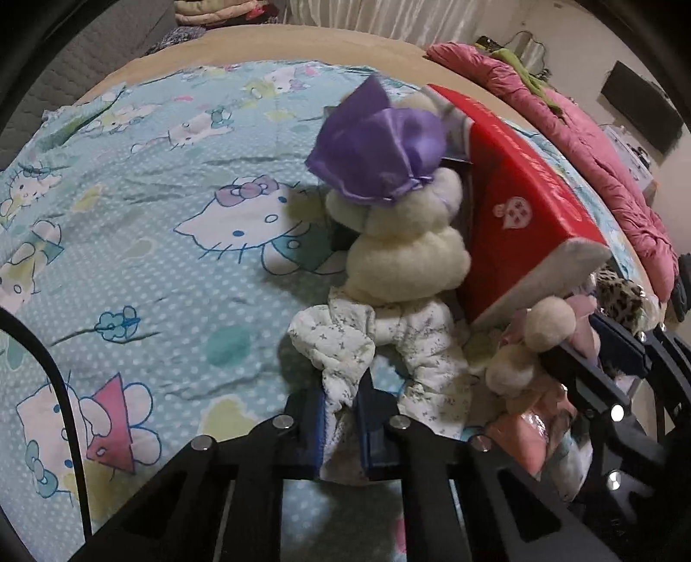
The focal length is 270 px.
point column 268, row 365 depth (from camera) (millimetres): 116
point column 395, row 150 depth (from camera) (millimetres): 85
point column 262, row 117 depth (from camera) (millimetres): 221
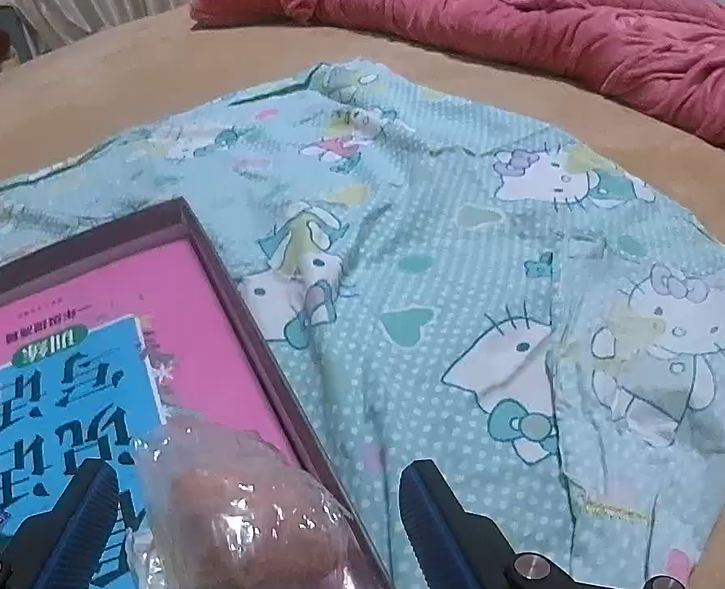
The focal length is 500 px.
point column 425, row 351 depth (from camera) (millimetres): 232
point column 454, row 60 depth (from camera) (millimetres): 614
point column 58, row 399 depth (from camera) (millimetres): 216
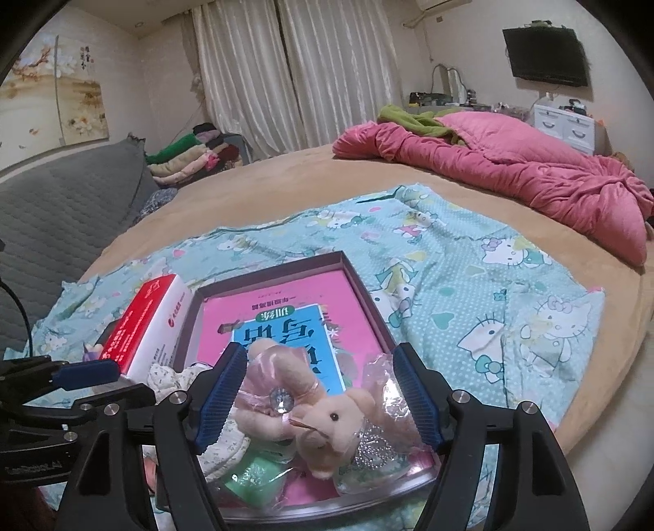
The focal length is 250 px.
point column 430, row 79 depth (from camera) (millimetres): 2301
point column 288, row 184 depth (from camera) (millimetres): 854
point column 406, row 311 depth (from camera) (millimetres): 258
